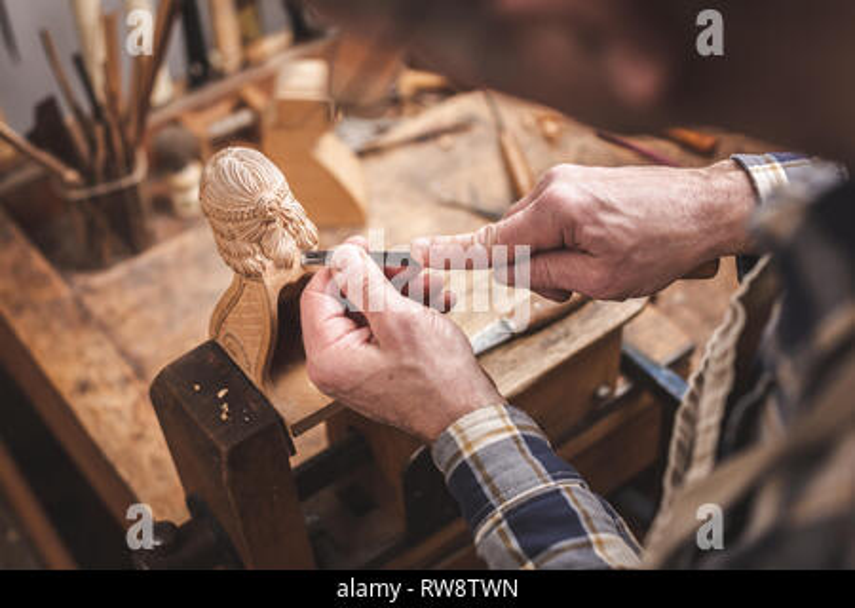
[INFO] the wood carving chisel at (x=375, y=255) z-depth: 25.5 inches
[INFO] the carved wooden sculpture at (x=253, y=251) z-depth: 24.6 inches
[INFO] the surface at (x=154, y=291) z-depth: 35.1 inches
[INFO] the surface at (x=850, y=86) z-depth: 16.1 inches
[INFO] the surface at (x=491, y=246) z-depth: 26.4 inches
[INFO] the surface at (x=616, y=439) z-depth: 32.0 inches
